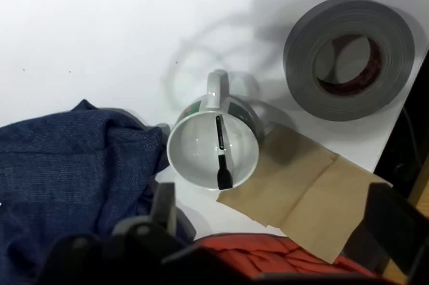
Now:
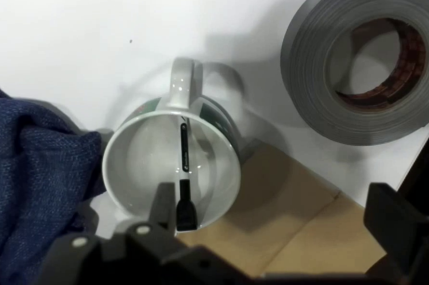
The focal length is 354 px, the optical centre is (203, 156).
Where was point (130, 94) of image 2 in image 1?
[178, 98]
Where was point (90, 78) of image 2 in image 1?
[149, 89]
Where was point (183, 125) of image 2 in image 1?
[217, 117]
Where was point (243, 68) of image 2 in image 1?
[257, 73]
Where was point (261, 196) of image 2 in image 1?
[278, 163]
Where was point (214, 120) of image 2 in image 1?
[238, 113]
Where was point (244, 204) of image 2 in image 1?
[266, 170]
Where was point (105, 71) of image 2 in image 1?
[160, 84]
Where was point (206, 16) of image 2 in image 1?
[227, 40]
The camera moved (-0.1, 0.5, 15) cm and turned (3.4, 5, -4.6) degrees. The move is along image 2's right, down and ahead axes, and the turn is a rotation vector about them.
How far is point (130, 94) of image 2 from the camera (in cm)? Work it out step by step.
Same point in image 1: (178, 98)
Lens distortion: small
Corrected for the turn = (178, 98) rotated by (-3.4, -5, 4.6) degrees = (151, 116)
Parallax in y = 116 - 94 = 22 px
Pixels from centre = 116 - 156 = -40 px
Depth = (focal length * move down - pixels from centre * move ahead) / parallax = (354 * 0.5 - (-40) * 15) / 22 = (177 - (-600)) / 22 = 777 / 22 = 35.3 cm
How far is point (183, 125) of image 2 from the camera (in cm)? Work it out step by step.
Same point in image 1: (217, 117)
Lens distortion: small
Corrected for the turn = (217, 117) rotated by (-3.4, -5, 4.6) degrees = (188, 138)
Parallax in y = 138 - 125 = 13 px
Pixels from centre = 138 - 156 = -18 px
Depth = (focal length * move down - pixels from centre * move ahead) / parallax = (354 * 0.5 - (-18) * 15) / 13 = (177 - (-270)) / 13 = 447 / 13 = 34.4 cm
